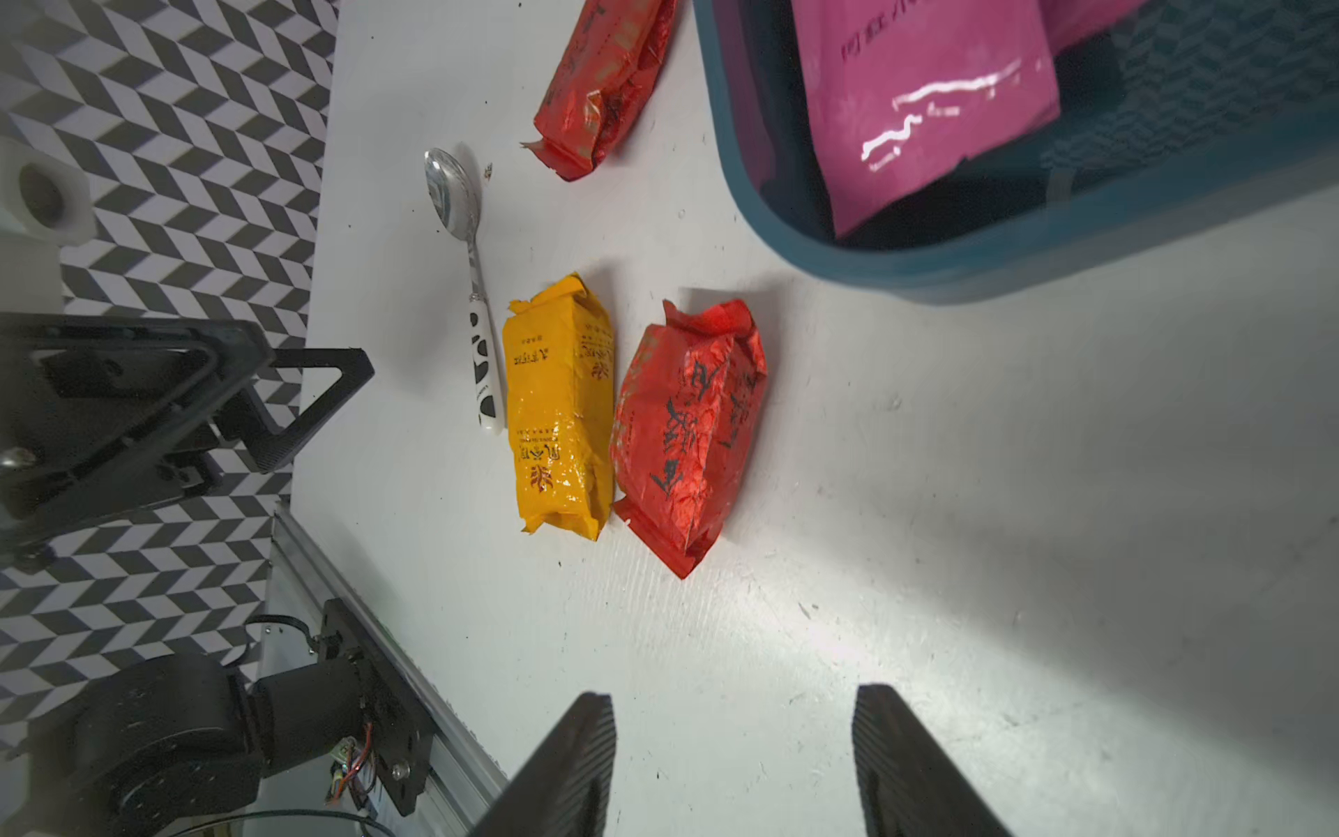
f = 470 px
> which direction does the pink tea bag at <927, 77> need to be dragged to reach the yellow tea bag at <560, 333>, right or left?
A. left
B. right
A.
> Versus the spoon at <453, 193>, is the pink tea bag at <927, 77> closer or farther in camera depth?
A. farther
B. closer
B.
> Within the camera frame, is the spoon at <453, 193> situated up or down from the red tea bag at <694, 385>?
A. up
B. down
A.
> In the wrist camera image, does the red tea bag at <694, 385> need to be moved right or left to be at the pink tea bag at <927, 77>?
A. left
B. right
B.
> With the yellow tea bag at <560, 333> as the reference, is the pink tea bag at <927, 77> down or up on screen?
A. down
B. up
B.
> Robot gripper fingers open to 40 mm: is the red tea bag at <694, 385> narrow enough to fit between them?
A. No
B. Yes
A.
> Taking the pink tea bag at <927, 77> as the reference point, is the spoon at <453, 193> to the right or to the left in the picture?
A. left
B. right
A.
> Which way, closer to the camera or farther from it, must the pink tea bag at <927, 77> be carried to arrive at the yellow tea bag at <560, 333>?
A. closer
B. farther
B.
